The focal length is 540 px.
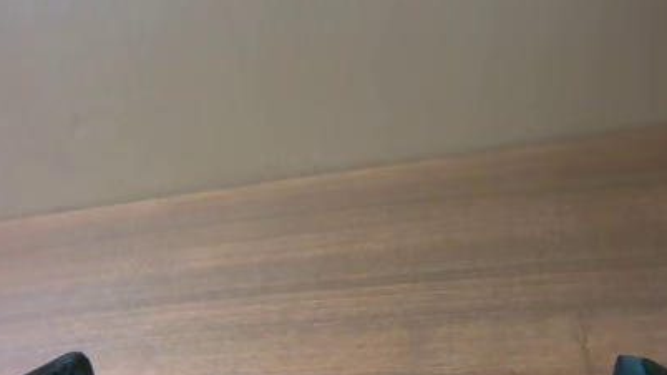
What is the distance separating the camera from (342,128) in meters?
0.631

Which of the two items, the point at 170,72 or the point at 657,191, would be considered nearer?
the point at 657,191

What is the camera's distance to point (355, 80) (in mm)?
602

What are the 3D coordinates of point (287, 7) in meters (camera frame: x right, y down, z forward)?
(-0.048, -0.193, 0.577)

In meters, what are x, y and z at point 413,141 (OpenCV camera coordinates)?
(0.095, -0.053, 0.625)

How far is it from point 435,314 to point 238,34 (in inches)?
15.07

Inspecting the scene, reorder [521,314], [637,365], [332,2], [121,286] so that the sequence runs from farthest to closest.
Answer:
[332,2], [121,286], [521,314], [637,365]

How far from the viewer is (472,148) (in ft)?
2.028

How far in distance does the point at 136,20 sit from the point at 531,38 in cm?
43.2

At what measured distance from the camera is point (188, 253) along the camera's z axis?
554 millimetres

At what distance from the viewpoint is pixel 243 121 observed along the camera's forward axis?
648 millimetres

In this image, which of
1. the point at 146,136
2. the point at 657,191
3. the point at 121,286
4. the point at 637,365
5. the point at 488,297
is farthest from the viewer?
the point at 146,136

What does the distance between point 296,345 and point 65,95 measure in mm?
467

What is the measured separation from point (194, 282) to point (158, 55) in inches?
11.02

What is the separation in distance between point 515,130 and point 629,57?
0.452 feet

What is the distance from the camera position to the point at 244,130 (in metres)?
0.652

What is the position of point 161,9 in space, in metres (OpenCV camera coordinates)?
(-0.188, -0.196, 0.600)

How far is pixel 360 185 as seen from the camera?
0.602 metres

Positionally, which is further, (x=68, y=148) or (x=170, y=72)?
(x=68, y=148)

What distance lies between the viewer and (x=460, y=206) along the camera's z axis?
0.510 metres

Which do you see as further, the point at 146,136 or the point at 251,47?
the point at 146,136

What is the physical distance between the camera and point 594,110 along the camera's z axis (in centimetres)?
57.5
